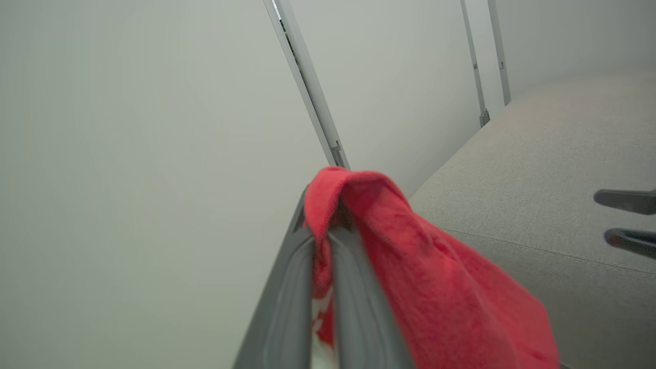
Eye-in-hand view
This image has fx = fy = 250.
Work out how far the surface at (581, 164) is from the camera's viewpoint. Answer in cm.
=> Looks like 45.4cm.
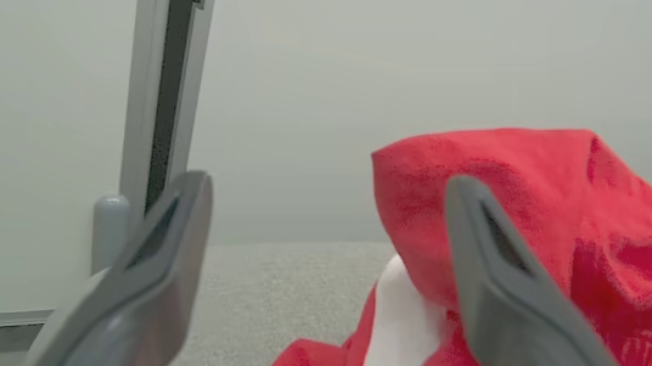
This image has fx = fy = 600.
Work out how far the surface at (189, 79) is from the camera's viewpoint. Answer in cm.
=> Looks like 65.2cm.
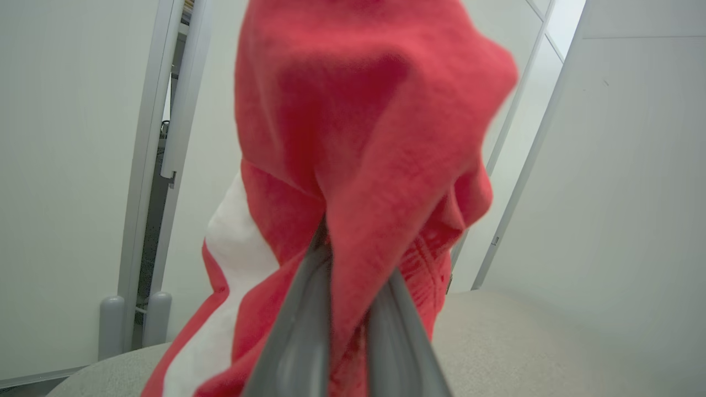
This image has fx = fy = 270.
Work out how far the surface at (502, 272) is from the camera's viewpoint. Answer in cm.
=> Looks like 89.8cm.
